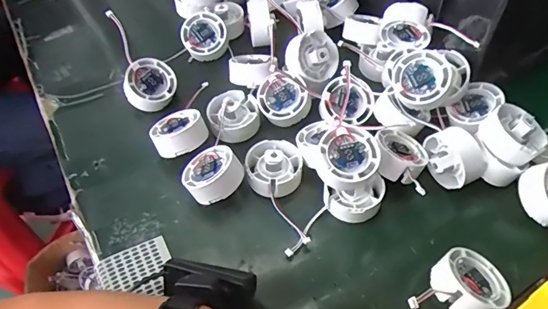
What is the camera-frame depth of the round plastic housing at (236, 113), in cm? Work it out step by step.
Opposite edges: (206, 116), (260, 116)
Actual span across the line of sight ~ 5.7 cm
Apparent span = 260 - 206 = 54 px
Focal length ~ 450 px
Depth = focal length * actual span / apparent span = 450 * 5.7 / 54 = 47.5 cm
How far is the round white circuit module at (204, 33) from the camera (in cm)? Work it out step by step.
Opposite edges: (204, 10), (204, 61)
Actual span across the line of sight ~ 6.3 cm
Apparent span = 61 - 10 = 51 px
Depth = focal length * actual span / apparent span = 450 * 6.3 / 51 = 55.6 cm
